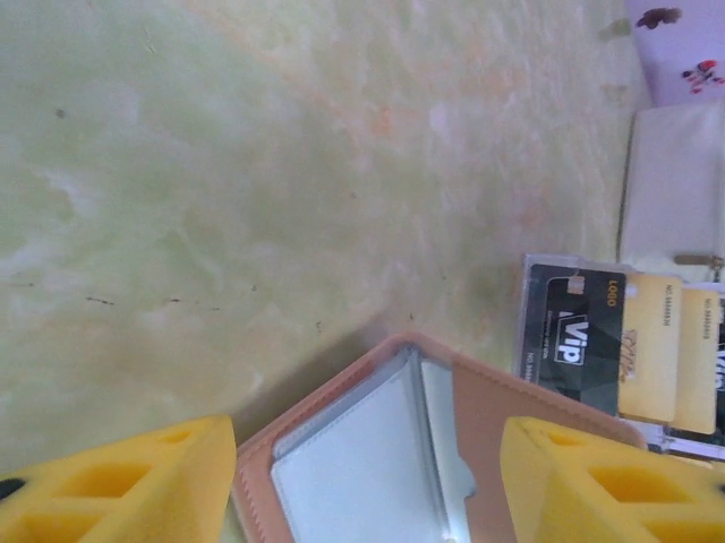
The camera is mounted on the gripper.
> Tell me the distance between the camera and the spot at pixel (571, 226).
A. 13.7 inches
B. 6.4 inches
A
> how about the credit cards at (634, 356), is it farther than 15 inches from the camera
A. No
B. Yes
A
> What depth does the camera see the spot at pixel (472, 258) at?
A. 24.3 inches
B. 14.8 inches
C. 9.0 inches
C
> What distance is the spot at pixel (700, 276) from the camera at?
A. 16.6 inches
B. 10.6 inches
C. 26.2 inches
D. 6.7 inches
A
